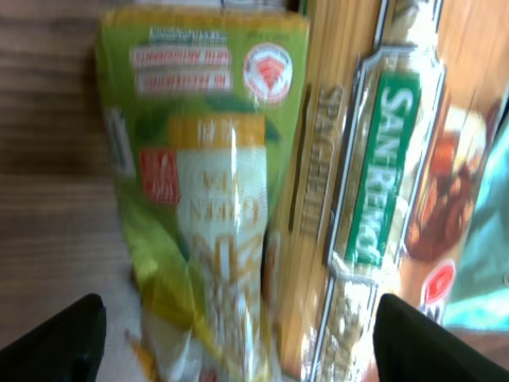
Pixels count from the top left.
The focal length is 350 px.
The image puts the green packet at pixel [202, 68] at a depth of 8.1 centimetres.
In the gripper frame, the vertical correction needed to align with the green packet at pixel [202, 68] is 6.3 centimetres up.
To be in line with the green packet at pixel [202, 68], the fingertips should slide 0.7 centimetres to the left.
